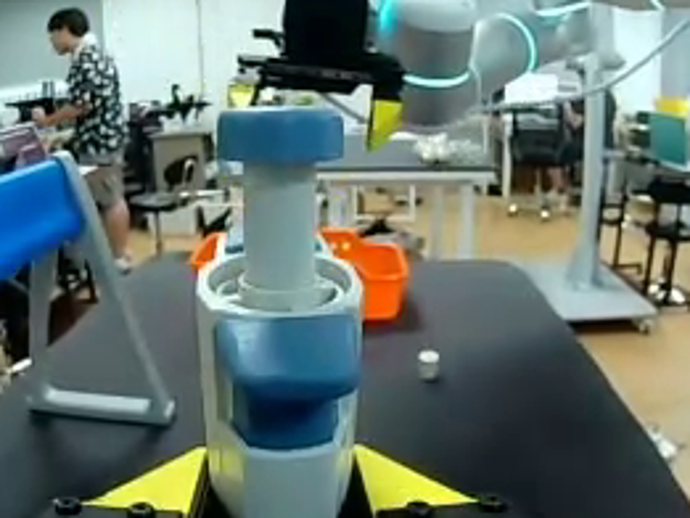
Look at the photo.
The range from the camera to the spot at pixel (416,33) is fifty-six centimetres.
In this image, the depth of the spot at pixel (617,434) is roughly forty-nine centimetres.
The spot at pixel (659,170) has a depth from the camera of two hundred forty-two centimetres.
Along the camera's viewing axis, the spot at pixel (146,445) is forty-nine centimetres out.
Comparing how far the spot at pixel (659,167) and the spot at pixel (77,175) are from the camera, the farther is the spot at pixel (659,167).
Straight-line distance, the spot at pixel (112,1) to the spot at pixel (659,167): five hundred twenty-four centimetres.
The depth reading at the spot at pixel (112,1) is five hundred five centimetres.
